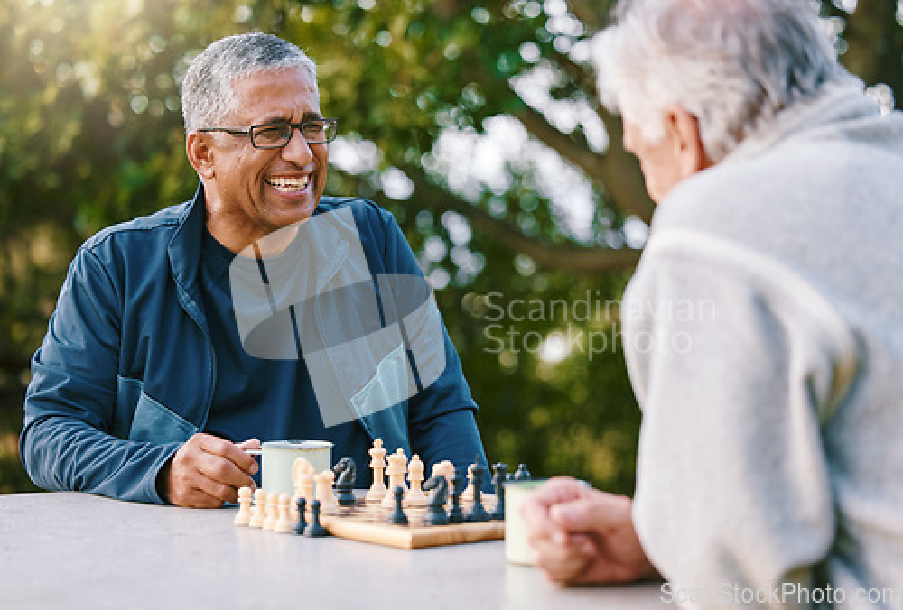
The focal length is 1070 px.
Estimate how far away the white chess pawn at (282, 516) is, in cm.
212.3
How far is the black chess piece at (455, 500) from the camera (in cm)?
213.9
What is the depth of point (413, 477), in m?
2.270
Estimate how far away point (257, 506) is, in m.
2.170
